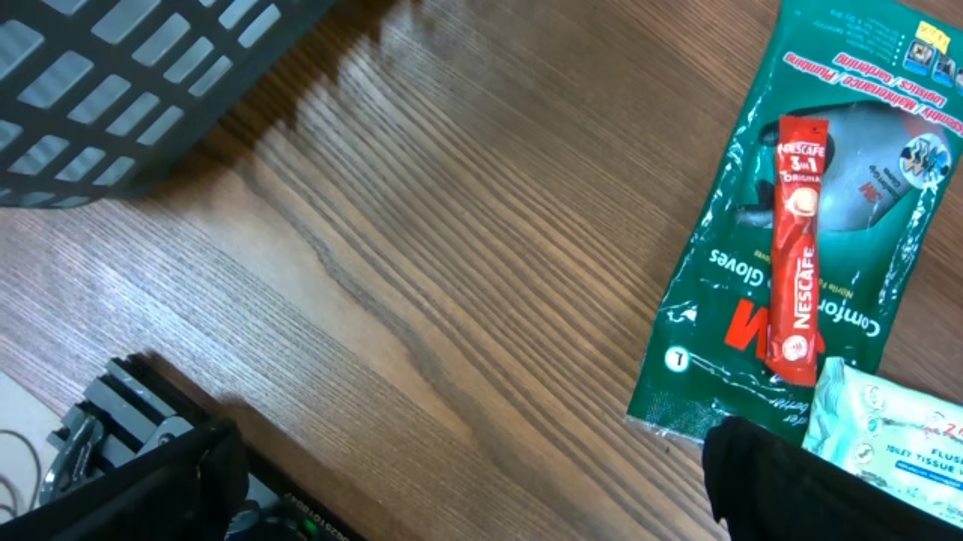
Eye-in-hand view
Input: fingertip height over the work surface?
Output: 20.3 cm
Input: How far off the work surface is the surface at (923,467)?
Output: 3.0 cm
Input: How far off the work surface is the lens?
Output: 29.9 cm
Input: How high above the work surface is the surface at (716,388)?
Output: 1.7 cm
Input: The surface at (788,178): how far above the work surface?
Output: 2.2 cm
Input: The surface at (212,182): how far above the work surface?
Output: 0.0 cm
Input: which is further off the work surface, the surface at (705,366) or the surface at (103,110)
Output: The surface at (103,110)
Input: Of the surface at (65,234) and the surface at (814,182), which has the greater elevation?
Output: The surface at (814,182)
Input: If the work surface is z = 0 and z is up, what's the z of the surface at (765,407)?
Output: 1.7 cm
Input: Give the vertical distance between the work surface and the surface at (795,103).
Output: 1.8 cm
